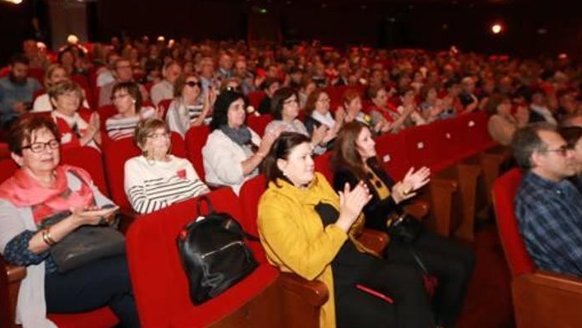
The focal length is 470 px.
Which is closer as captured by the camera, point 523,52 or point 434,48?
point 523,52

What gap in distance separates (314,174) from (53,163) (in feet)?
3.72

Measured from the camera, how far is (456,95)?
613 cm

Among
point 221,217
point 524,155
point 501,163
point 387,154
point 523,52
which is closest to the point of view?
point 221,217

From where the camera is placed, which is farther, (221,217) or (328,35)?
(328,35)

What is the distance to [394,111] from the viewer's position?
203 inches

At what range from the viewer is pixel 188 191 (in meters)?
2.48

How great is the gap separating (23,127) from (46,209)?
1.16 ft

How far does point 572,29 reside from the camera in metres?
15.6

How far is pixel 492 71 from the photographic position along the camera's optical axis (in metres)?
9.96

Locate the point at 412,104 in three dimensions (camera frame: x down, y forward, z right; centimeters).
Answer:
(-59, 459, 119)

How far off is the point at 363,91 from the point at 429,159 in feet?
11.1

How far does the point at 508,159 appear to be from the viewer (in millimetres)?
4126

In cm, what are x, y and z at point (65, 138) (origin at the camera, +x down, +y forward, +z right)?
(-17, 323, -152)

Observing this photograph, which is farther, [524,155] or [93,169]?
[93,169]

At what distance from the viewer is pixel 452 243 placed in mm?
2503

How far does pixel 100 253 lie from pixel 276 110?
187 cm

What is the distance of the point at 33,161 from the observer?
1.97 metres

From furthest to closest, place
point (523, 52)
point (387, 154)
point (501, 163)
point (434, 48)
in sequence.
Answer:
point (434, 48) > point (523, 52) > point (501, 163) > point (387, 154)

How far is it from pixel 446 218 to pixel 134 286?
2.42 m

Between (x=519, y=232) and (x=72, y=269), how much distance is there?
6.14 ft

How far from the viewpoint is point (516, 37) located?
17.2 m

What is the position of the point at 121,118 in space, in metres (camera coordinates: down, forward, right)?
(-0.35, 3.60, -1.28)
